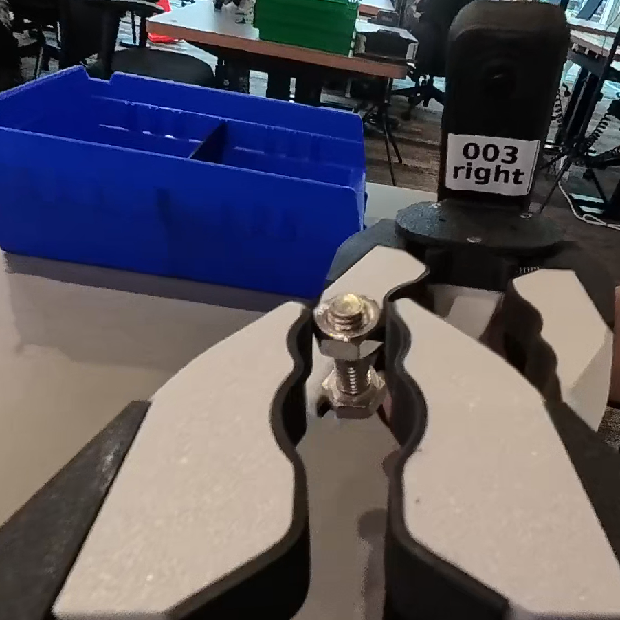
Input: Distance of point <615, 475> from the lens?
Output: about 75 mm
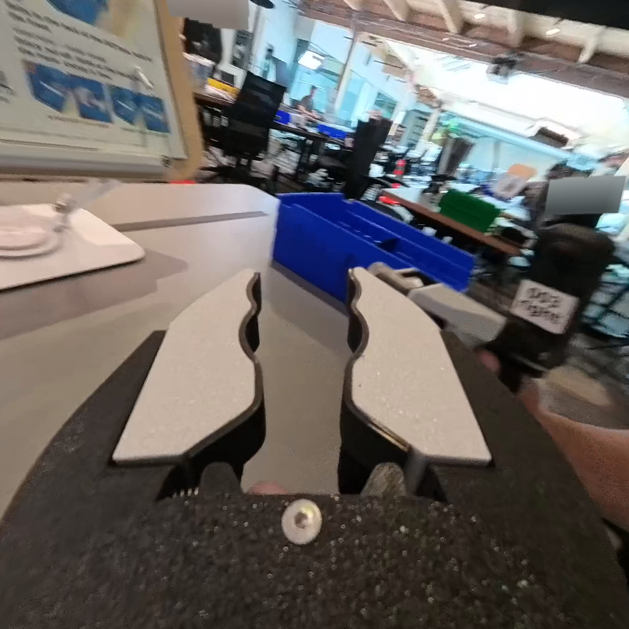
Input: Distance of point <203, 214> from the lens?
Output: about 594 mm
